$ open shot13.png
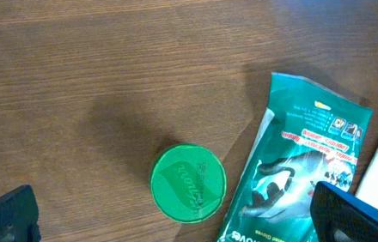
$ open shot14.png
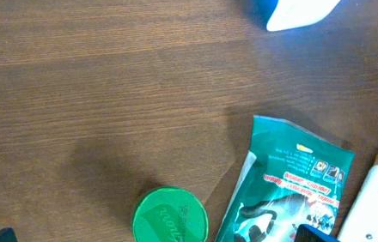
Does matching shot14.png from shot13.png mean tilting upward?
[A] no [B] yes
[B]
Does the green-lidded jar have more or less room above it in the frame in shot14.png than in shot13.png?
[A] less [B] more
[B]
